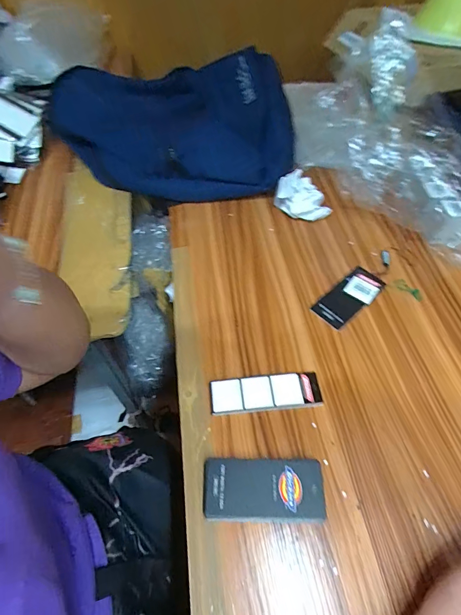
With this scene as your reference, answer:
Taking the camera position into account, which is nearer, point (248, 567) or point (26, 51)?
point (248, 567)

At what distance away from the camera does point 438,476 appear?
0.35 m

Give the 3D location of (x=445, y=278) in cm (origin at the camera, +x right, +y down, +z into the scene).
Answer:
(30.1, -4.1, 49.6)

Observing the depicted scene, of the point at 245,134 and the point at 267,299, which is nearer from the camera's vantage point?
the point at 267,299

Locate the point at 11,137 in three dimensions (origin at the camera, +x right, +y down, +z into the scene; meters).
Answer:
(-0.375, -0.290, 0.605)

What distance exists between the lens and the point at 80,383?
125.0cm

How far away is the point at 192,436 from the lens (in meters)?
0.37

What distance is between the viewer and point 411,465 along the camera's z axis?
1.166ft

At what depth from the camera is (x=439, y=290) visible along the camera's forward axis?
0.48 m

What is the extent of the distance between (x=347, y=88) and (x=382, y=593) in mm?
611

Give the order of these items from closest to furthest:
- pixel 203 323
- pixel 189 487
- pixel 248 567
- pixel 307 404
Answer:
1. pixel 248 567
2. pixel 189 487
3. pixel 307 404
4. pixel 203 323

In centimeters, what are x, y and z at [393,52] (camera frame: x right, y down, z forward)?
(21.3, -33.4, 46.4)

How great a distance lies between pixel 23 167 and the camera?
2.058 feet

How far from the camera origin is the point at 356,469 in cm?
35.3

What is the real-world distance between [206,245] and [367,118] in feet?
1.07

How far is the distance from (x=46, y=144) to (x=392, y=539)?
75.5cm

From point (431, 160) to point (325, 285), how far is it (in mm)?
241

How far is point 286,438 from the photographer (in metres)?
0.37

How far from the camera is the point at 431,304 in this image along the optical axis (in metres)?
0.47

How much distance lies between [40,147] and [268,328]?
53.4 cm

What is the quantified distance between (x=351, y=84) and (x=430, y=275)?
0.984 ft

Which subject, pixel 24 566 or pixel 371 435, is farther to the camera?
pixel 371 435

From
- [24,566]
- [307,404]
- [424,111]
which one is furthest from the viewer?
[424,111]
